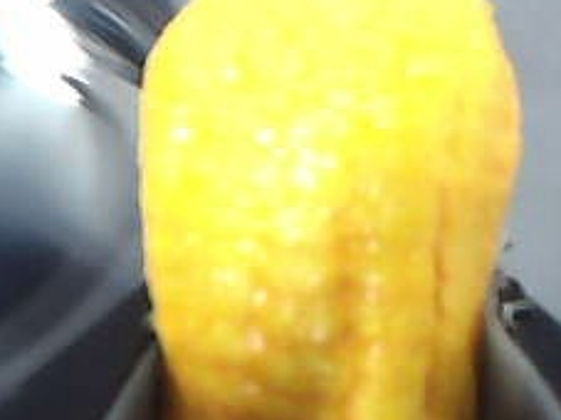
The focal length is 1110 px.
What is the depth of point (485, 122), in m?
0.105
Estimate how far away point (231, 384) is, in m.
0.097
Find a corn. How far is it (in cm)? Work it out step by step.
Pixel: (332, 114)
Edges: (154, 303), (483, 303)
Size in the image = 483 - 154 = 329 px
Physical size ≈ 3.1 cm
Depth = focal length * physical size / size in the image = 1110 * 3.1 / 329 = 10.5 cm
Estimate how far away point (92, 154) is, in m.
0.415
